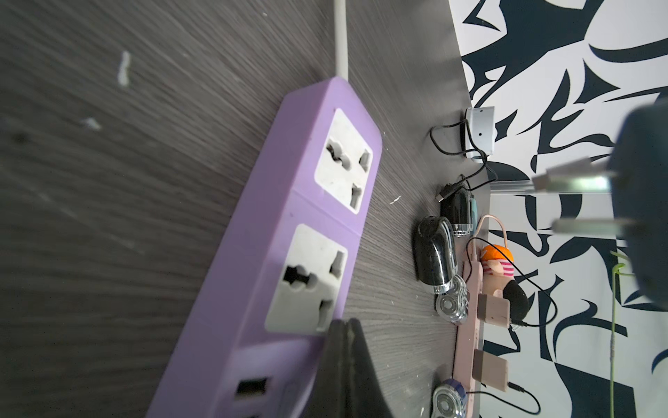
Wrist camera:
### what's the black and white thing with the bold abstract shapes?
patterned wall

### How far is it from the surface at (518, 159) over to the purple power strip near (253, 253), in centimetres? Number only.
86

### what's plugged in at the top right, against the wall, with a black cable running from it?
a white power adapter

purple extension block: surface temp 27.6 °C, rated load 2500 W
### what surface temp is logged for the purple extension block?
27.6 °C

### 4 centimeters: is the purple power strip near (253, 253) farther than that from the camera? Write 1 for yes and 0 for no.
1

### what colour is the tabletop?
dark grey

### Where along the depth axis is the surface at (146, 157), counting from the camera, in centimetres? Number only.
7

